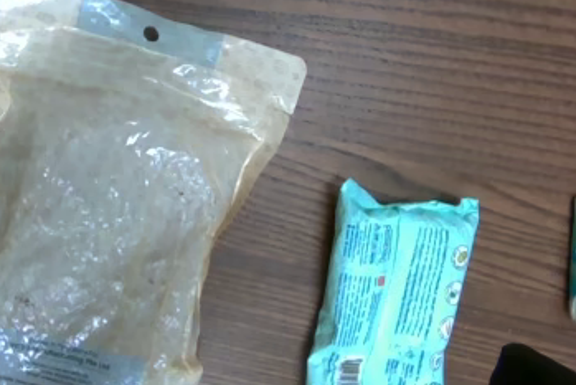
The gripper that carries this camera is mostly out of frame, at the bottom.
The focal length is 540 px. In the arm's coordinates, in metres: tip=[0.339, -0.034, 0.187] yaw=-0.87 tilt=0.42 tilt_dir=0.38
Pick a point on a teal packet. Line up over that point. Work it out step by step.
Teal packet: at (403, 242)
Going straight down, the gripper lands at: (180, 229)
Offset right in the picture ~ 0.115 m
Offset up in the picture ~ -0.008 m
Picture right, in the arm's axes = (cos(yaw), sin(yaw)) = (cos(-0.87), sin(-0.87)) = (0.645, -0.764)
Picture up, in the arm's axes = (-sin(yaw), cos(yaw)) = (0.764, 0.645)
Move = offset right * picture right + offset up * picture up = 0.115 * (0.645, -0.764) + (-0.008) * (0.764, 0.645) = (0.068, -0.093) m
Goal = tip + move = (0.339, -0.034) + (0.068, -0.093) = (0.407, -0.127) m
Distance to move = sqrt(0.068**2 + (-0.093)**2) = 0.115 m
Already lined up (within 0.02 m)? 0.115 >= 0.02, so no
